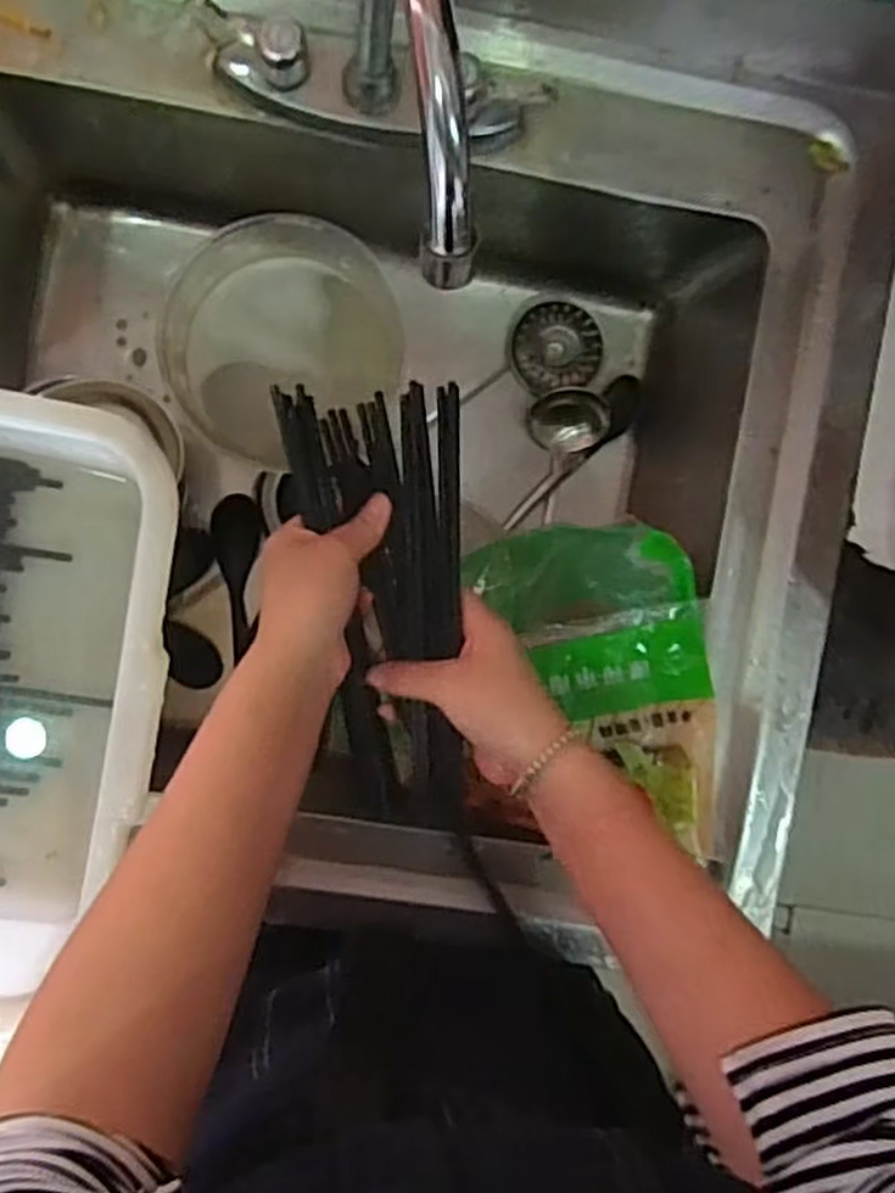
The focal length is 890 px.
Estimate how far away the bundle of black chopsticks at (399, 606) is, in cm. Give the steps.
Edges: (445, 383), (450, 829)
Real size: about 25.3 cm
Size in the image = sqrt((450 - 445)^2 + (829 - 383)^2) = 446 px
Distance from the camera = focal length * real size / size in the image = 890 * 25.3 / 446 = 50.5 cm
